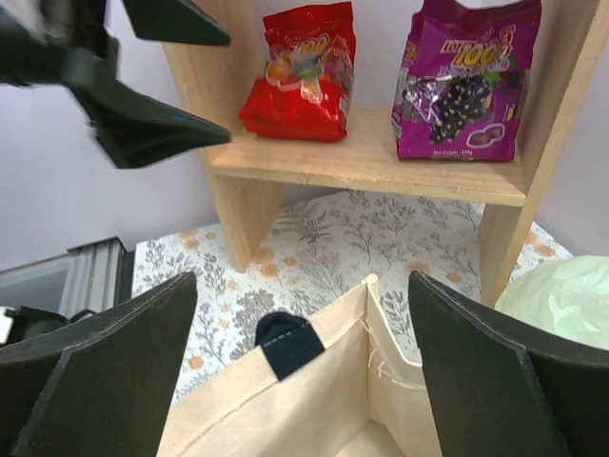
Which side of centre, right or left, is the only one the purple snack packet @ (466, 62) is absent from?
left
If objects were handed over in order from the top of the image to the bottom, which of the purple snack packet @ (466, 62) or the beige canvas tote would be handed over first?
the purple snack packet
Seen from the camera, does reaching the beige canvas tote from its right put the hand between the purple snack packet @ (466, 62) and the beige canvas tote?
yes
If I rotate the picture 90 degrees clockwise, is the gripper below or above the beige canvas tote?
above
